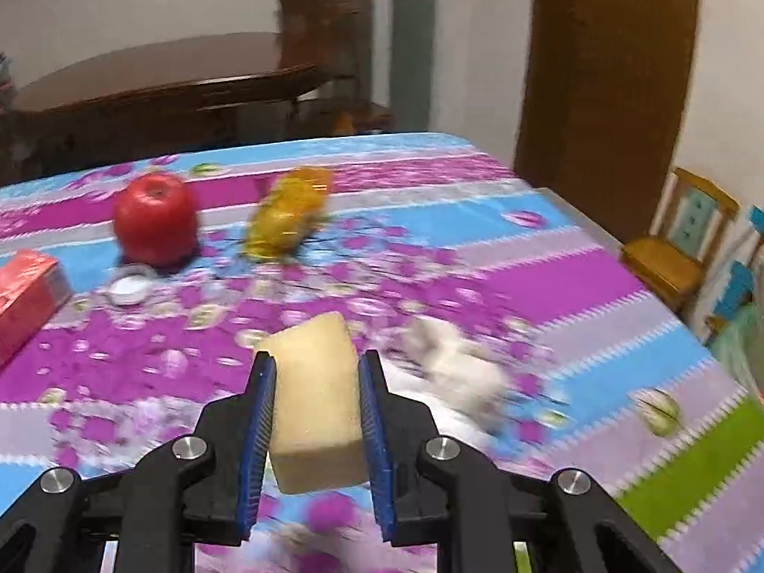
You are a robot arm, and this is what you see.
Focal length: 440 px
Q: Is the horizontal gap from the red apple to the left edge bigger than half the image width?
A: No
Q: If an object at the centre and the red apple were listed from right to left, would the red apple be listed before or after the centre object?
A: After
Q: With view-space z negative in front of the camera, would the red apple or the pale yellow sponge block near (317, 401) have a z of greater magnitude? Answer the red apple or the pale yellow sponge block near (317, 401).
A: The red apple
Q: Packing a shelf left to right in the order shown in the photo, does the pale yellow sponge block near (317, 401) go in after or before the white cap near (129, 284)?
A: After
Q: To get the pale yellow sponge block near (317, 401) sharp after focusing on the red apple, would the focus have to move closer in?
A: Yes
